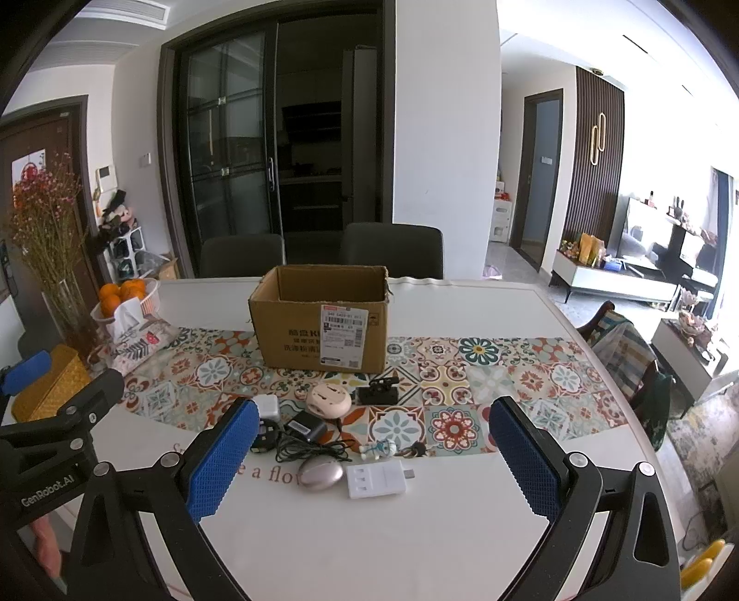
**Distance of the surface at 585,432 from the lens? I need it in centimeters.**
approximately 37.9 cm

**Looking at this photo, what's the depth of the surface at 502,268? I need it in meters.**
approximately 2.888 m

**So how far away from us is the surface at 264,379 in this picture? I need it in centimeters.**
approximately 50.6 cm

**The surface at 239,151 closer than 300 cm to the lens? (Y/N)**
Y

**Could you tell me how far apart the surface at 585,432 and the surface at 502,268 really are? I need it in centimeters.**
approximately 282.0 cm

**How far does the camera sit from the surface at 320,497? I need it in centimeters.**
approximately 32.4 cm

